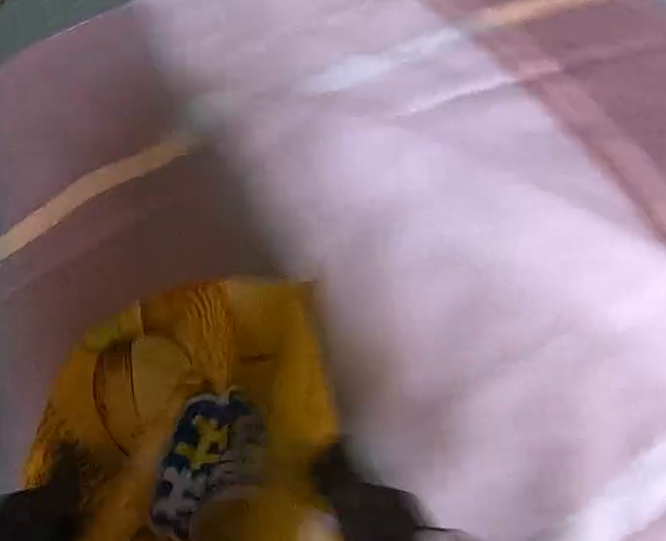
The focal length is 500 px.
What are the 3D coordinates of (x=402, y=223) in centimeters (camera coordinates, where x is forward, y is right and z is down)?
(17.2, 2.4, -1.6)

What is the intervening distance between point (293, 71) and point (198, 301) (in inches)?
5.85

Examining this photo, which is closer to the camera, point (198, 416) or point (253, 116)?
point (198, 416)

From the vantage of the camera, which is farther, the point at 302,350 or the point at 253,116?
the point at 253,116

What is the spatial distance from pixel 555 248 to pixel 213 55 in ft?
0.625

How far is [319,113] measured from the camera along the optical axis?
0.204 metres

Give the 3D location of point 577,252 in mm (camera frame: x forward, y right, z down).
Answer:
(151, 81, -8)

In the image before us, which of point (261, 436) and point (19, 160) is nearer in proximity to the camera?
point (261, 436)

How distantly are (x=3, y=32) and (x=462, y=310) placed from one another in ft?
1.477

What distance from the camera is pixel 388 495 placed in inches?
3.58

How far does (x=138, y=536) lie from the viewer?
0.283 ft

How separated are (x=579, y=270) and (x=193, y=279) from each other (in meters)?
0.132

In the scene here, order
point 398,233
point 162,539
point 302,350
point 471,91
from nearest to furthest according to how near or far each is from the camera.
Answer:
point 162,539 → point 302,350 → point 398,233 → point 471,91

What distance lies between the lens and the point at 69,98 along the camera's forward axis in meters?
0.251

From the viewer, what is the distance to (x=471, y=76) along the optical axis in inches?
8.29

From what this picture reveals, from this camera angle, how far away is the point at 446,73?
0.213m

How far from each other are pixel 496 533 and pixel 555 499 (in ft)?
0.064

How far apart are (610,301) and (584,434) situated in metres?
0.042

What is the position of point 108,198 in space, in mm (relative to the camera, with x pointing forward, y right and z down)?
(202, -96, -33)

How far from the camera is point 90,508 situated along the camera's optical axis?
0.279 feet

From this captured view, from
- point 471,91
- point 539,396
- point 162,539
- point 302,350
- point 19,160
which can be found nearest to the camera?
point 162,539

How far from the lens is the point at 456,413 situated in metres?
0.139

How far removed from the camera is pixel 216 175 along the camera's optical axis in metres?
0.198
